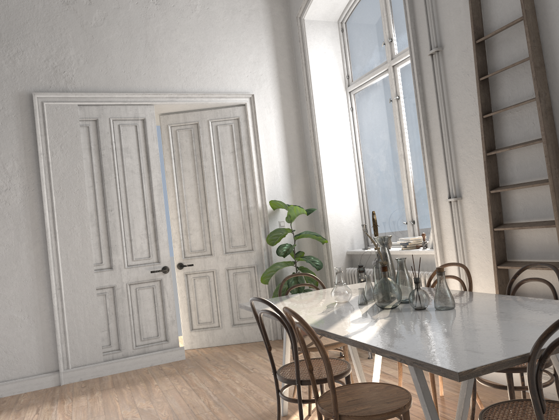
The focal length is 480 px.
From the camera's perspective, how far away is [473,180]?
3555 millimetres

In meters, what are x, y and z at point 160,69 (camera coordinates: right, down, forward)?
(-1.33, -1.62, 5.43)

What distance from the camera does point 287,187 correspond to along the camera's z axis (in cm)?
591

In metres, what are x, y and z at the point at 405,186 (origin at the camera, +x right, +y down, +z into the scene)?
(1.31, -0.29, 5.02)

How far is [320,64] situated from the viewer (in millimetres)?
5797

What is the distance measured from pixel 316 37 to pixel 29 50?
315 centimetres

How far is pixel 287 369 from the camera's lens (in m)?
2.96

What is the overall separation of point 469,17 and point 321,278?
11.3ft

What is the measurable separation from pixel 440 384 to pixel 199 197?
3474mm

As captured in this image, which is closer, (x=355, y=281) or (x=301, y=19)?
(x=355, y=281)

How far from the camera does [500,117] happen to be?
10.8 feet

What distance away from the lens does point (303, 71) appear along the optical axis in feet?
19.1

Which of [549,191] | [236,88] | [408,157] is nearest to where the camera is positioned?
[549,191]

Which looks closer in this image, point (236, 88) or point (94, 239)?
point (94, 239)

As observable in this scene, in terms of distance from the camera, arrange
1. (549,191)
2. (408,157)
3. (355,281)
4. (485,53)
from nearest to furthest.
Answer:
1. (549,191)
2. (485,53)
3. (408,157)
4. (355,281)

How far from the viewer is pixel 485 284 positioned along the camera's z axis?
3.54 metres

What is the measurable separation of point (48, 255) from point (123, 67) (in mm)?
2141

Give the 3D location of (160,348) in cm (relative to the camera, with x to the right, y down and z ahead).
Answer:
(-129, 144, 522)

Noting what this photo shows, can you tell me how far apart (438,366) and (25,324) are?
14.4 feet

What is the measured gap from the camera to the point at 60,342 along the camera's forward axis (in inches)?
190

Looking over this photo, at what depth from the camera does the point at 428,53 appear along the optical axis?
3778mm

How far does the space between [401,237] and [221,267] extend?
2.10 meters

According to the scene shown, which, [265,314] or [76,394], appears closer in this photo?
[265,314]
